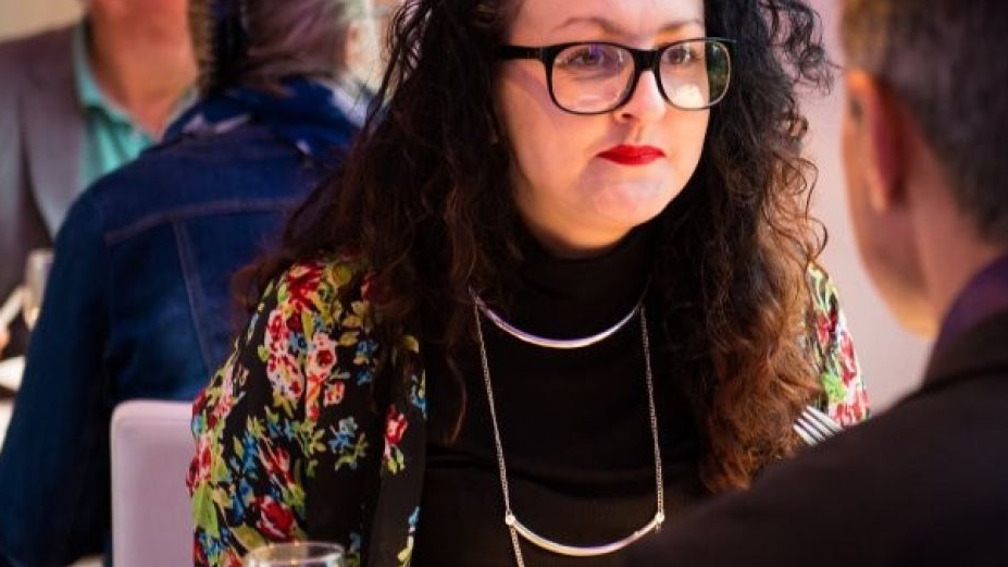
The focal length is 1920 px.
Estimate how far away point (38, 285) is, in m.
3.576
